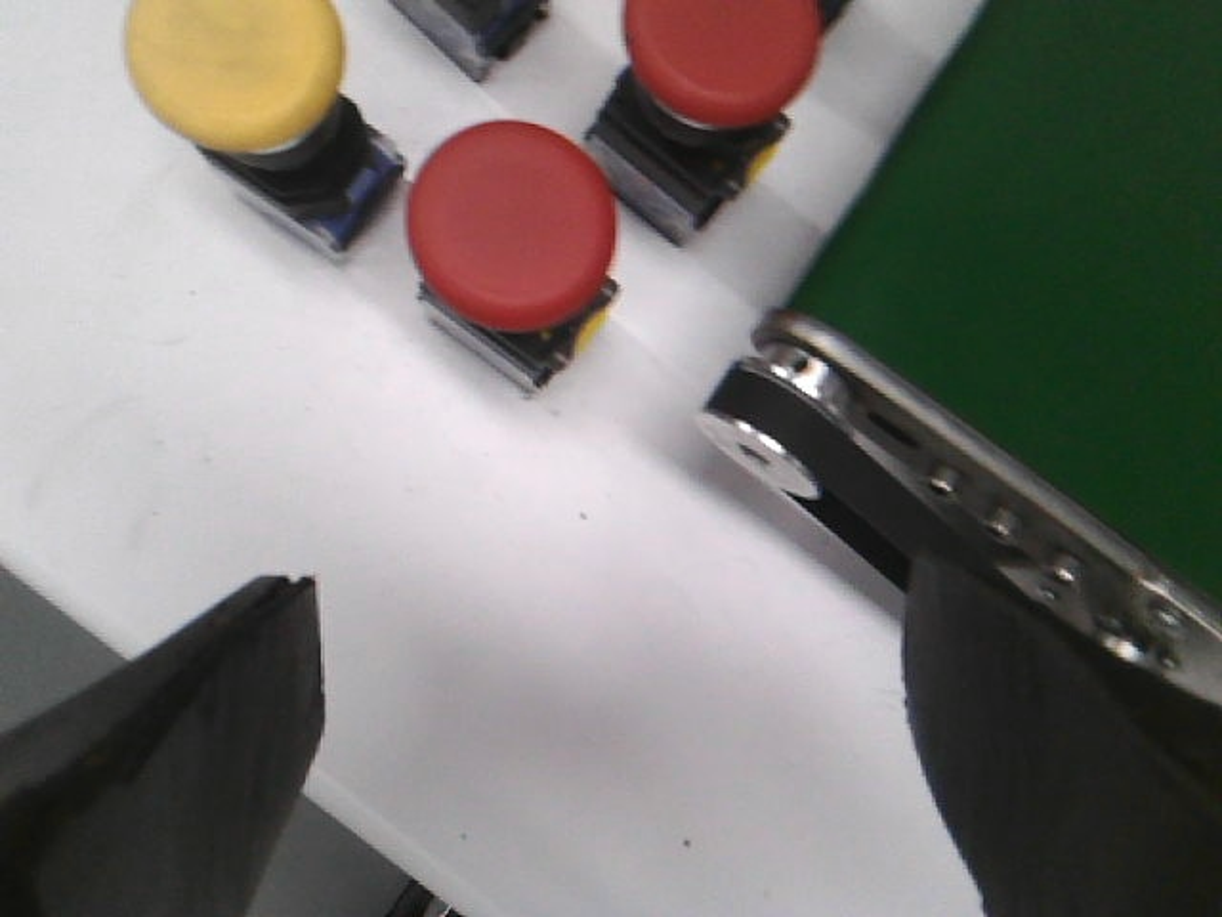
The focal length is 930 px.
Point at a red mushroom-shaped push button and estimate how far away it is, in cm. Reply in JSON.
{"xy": [510, 209], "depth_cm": 17.2}
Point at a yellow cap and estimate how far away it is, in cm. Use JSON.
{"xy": [239, 75], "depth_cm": 16.8}
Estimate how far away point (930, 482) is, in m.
0.186
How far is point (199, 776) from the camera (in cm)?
8.2
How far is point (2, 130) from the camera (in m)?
0.237
